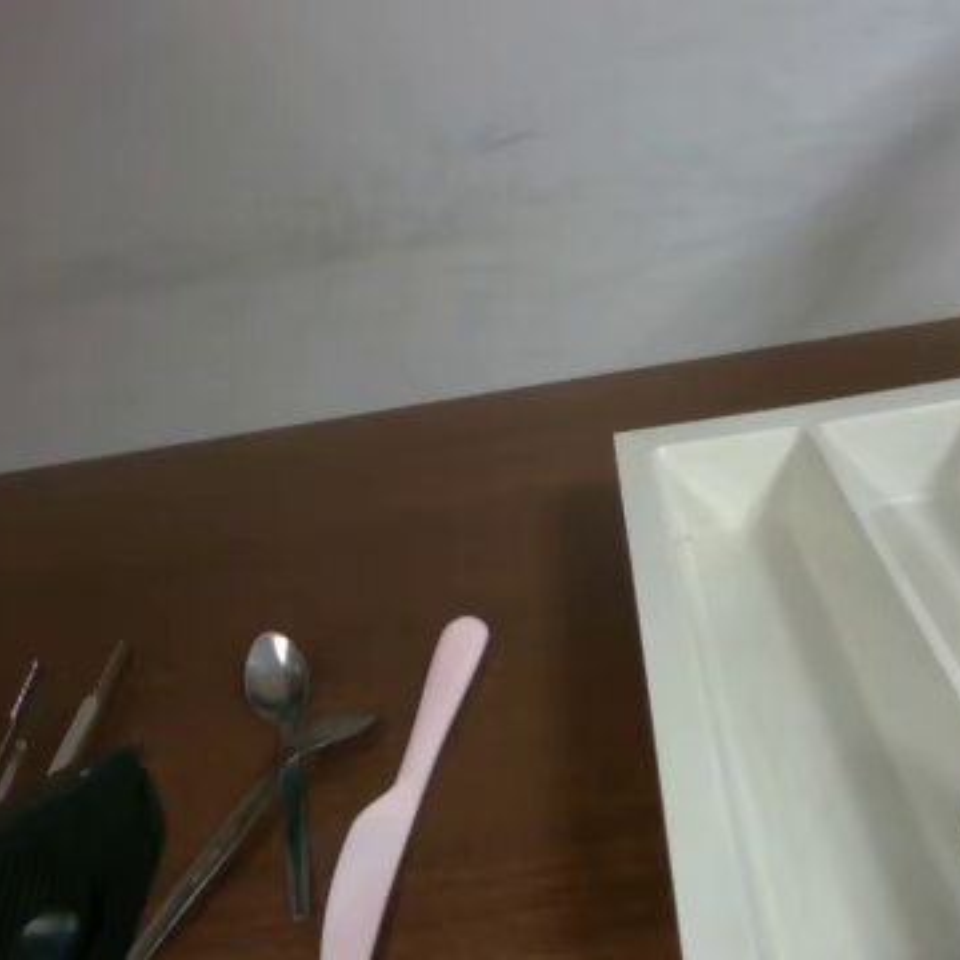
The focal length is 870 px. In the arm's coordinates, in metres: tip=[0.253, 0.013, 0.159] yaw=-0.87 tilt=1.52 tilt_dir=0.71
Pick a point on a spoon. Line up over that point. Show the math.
Spoon: at (278, 670)
Spot straight below the gripper: below the image
Error right in the image ≈ -0.152 m
Error up in the image ≈ 0.215 m
Image right, in the arm's axes = (cos(yaw), sin(yaw)) = (cos(-0.87), sin(-0.87)) = (0.645, -0.764)
Image up, in the arm's axes = (-sin(yaw), cos(yaw)) = (0.764, 0.645)
Move = error right × image right + error up × image up = -0.152 × (0.645, -0.764) + 0.215 × (0.764, 0.645) = (0.066, 0.255) m
Target = tip + move = (0.253, 0.013) + (0.066, 0.255) = (0.319, 0.268) m
Length of the move = √(0.066² + 0.255²) = 0.263 m
Lined up before moving (within 0.02 m)? 0.263 ≥ 0.02, so no
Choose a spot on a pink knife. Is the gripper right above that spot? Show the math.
Pink knife: at (372, 852)
Spot straight below the gripper: below the image
Error right in the image ≈ -0.099 m
Error up in the image ≈ 0.132 m
Image right, in the arm's axes = (cos(yaw), sin(yaw)) = (cos(-0.87), sin(-0.87)) = (0.645, -0.764)
Image up, in the arm's axes = (-sin(yaw), cos(yaw)) = (0.764, 0.645)
Move = error right × image right + error up × image up = -0.099 × (0.645, -0.764) + 0.132 × (0.764, 0.645) = (0.037, 0.161) m
Target = tip + move = (0.253, 0.013) + (0.037, 0.161) = (0.290, 0.174) m
Length of the move = √(0.037² + 0.161²) = 0.165 m
Lined up (within 0.02 m)? 0.165 ≥ 0.02, so no
